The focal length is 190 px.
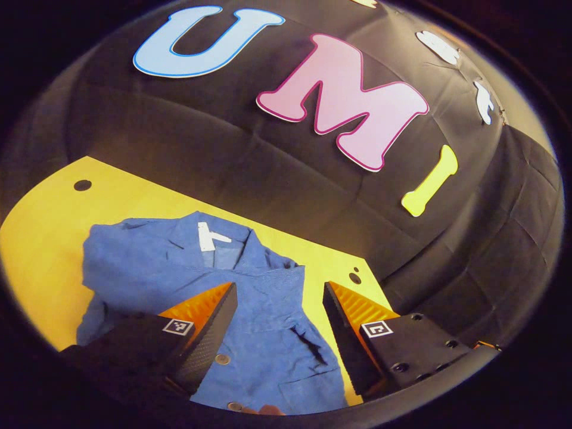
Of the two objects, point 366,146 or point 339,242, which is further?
point 339,242

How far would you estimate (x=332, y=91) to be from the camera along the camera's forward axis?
324 millimetres

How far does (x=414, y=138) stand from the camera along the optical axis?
0.390 meters

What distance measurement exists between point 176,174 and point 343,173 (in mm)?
439

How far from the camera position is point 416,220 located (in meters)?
0.592

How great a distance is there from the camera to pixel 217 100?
327mm

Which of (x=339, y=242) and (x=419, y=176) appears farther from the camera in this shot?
(x=339, y=242)

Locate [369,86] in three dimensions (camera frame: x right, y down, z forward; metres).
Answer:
(0.194, -0.334, 0.308)

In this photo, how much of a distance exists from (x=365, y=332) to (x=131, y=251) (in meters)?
0.369

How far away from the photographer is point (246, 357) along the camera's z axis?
7.97 inches

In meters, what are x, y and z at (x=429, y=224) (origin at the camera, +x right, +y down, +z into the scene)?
(0.588, 0.042, 0.618)

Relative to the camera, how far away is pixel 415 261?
721 mm

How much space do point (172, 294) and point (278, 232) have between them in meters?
0.378

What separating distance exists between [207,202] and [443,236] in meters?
0.971

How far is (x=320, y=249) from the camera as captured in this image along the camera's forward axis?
1.997ft

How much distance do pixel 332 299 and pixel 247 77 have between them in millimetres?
450

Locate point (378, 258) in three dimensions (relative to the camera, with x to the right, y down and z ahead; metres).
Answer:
(0.387, 0.206, 0.713)

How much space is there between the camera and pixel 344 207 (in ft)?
1.756

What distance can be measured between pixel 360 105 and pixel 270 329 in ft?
1.795

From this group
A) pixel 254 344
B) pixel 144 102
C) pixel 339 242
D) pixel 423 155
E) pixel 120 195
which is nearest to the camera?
pixel 254 344

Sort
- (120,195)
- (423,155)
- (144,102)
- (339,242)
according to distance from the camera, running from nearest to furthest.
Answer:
1. (144,102)
2. (120,195)
3. (423,155)
4. (339,242)

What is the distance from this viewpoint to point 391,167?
44.6 cm

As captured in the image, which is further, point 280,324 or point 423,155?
point 423,155
